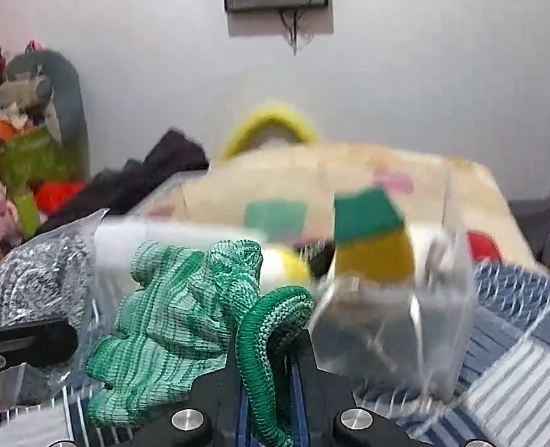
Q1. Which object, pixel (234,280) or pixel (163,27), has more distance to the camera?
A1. pixel (163,27)

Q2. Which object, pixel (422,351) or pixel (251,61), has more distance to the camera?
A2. pixel (251,61)

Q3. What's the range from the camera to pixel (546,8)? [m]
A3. 1.2 meters

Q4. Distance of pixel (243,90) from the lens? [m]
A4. 1.6 meters

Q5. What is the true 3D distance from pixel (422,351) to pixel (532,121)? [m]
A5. 1.6 meters

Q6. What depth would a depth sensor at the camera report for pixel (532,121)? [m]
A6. 1.4 meters

